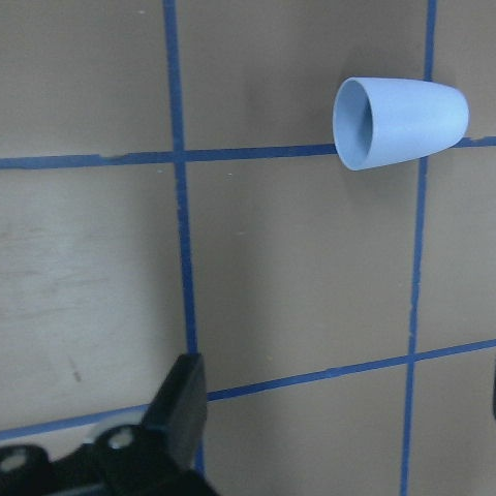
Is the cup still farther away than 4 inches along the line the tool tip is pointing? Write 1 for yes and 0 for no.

1

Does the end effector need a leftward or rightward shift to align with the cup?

right

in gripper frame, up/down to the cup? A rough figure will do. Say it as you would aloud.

four inches up

